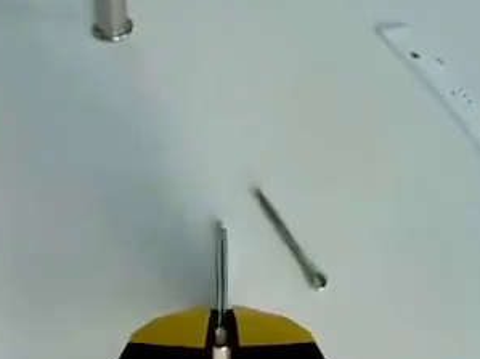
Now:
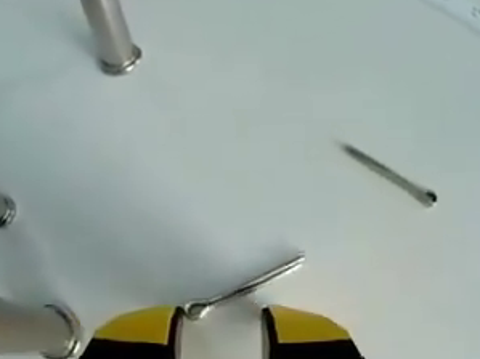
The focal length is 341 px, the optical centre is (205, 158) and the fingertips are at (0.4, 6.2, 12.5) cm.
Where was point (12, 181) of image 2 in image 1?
out of view
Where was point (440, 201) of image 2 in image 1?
[328, 289]
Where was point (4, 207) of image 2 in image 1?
out of view
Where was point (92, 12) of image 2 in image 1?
out of view
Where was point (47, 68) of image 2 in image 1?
[54, 9]
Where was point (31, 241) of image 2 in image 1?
out of view
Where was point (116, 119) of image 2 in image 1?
[77, 74]
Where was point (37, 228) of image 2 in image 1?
out of view
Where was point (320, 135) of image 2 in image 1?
[241, 171]
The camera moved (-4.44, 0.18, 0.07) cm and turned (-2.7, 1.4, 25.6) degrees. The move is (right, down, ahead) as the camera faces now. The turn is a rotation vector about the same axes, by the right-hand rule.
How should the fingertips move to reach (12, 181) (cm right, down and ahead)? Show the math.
Same point in image 1: out of view, so can't triangulate
Estimated depth ~ 16.0 cm
Right of the camera ~ -10.2 cm
Down from the camera ~ 1.3 cm
Offset = (right, down, depth) - fingertips = (-10.2, 1.3, 16.0) - (0.4, 6.2, 12.5) = (-10.6, -4.9, 3.5) cm
Between the fingers? no
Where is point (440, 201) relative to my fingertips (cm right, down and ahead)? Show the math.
Same point in image 1: (328, 289)
Lens distortion: too large to triangulate
Estimated depth ~ 13.7 cm
Right of the camera ~ 11.5 cm
Down from the camera ~ 2.1 cm
Offset = (right, down, depth) - fingertips = (11.5, 2.1, 13.7) - (0.4, 6.2, 12.5) = (11.1, -4.1, 1.2) cm
Between the fingers? no
